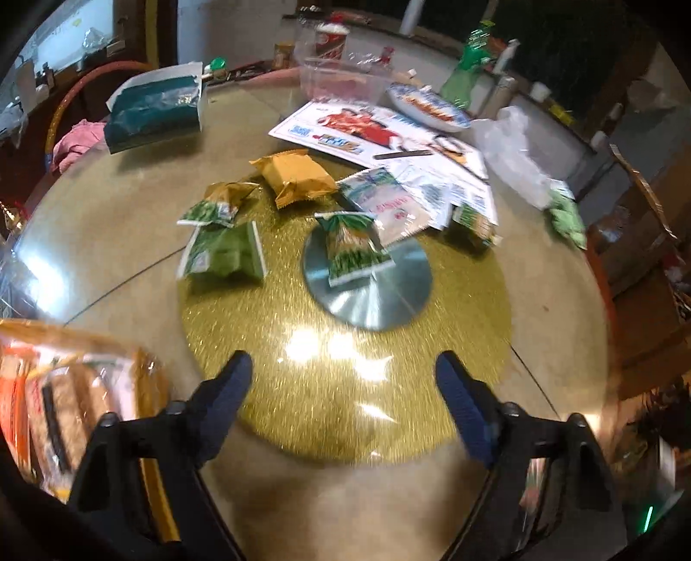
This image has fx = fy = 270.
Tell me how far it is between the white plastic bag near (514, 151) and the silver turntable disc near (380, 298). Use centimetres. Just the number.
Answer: 38.5
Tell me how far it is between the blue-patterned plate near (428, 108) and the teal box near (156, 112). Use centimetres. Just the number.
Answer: 48.4
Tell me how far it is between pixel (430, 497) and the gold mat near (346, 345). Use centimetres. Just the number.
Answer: 15.3
